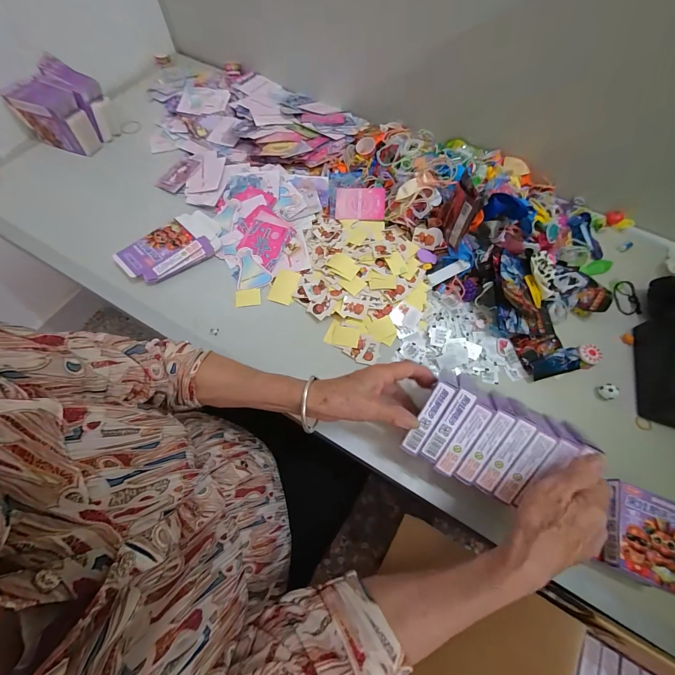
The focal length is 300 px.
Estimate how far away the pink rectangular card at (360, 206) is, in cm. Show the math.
Edge pixels: (335, 203), (385, 205)
True span ≈ 9.0 cm
Span in the image = √((385 − 335)² + (205 − 203)²) = 50 px
Depth = focal length × true span ÷ span in the image = 300 × 9.0 ÷ 50 = 54.0 cm
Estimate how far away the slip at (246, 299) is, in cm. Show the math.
Edge pixels: (235, 299), (261, 296)
True span ≈ 4.3 cm
Span in the image = √((261 − 235)² + (299 − 296)²) = 26 px
Depth = focal length × true span ÷ span in the image = 300 × 4.3 ÷ 26 = 49.6 cm
